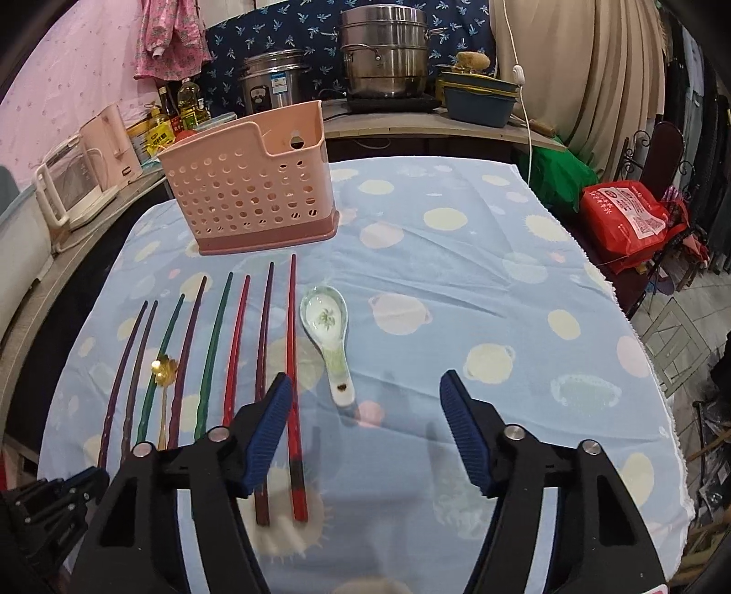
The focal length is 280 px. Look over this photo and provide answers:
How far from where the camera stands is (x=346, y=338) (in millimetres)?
216

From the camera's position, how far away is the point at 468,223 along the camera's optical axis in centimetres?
30.9

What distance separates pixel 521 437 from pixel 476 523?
103mm

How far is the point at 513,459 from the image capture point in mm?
63

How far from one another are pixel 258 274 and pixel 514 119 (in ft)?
2.937

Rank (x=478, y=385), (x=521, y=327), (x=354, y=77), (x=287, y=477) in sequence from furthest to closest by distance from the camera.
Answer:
1. (x=354, y=77)
2. (x=521, y=327)
3. (x=478, y=385)
4. (x=287, y=477)

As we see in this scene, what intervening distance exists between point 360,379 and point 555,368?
150mm

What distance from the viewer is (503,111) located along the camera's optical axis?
21.74 inches

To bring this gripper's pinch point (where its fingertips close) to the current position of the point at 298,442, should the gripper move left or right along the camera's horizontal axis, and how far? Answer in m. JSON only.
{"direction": "left", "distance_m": 0.045}

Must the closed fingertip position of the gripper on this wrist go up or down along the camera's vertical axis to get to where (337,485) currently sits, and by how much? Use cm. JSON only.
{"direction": "down", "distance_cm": 7.0}

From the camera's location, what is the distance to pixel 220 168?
0.232 meters

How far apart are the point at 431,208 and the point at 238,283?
9.63 inches

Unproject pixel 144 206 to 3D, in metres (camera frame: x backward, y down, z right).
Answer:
(-0.514, -0.253, -0.561)

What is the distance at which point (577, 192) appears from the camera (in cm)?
68.3

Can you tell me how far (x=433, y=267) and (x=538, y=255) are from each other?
126 mm

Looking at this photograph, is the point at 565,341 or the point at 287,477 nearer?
the point at 287,477

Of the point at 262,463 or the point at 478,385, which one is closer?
the point at 262,463

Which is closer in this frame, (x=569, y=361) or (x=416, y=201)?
(x=569, y=361)

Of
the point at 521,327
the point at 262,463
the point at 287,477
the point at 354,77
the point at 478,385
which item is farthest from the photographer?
the point at 354,77

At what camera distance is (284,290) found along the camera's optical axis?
10.12 inches

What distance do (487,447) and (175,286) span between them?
0.346m

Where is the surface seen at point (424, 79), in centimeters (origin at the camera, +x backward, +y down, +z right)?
(-65.1, -70.4, 17.4)

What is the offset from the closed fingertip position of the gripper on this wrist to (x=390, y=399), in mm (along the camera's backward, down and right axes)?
(-51, 24, 14)

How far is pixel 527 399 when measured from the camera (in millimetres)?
168

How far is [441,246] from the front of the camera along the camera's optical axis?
282mm

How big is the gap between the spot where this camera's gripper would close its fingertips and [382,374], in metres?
0.066

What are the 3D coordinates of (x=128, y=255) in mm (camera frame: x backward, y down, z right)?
(-359, -92, -421)
